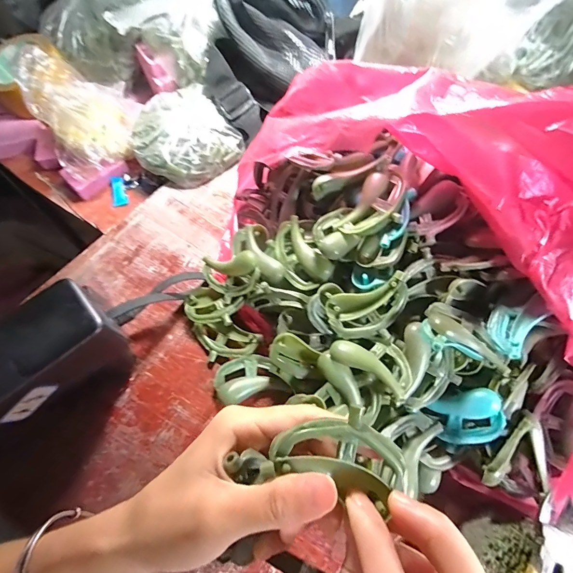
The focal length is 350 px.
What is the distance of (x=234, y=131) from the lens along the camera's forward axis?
40.3cm

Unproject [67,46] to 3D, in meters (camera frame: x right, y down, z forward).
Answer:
(-0.292, -0.321, 0.465)

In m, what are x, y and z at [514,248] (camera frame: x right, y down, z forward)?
(0.155, -0.026, 0.237)

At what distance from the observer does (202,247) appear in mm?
380

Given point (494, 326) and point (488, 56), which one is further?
point (488, 56)

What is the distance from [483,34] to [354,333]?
30.9 centimetres

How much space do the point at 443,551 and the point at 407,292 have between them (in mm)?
176

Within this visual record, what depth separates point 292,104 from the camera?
327 mm

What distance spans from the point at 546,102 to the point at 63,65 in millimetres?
460

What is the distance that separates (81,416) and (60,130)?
30.8 cm

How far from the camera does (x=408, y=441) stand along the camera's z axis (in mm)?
268

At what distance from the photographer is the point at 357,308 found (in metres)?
0.282

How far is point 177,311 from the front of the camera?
0.344 metres

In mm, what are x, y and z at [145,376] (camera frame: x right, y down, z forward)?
(-129, 82, 318)

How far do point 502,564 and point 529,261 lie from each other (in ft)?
0.653

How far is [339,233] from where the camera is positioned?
289 millimetres

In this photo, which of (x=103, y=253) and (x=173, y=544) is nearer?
(x=173, y=544)

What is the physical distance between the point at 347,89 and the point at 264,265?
15.9 centimetres

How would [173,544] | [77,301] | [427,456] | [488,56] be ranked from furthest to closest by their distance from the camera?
[488,56], [427,456], [77,301], [173,544]

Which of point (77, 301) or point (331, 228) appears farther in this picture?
point (331, 228)

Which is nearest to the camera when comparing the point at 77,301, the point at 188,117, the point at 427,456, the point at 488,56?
the point at 77,301

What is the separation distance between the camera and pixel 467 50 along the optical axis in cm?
33.6

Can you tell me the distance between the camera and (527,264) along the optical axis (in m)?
0.231
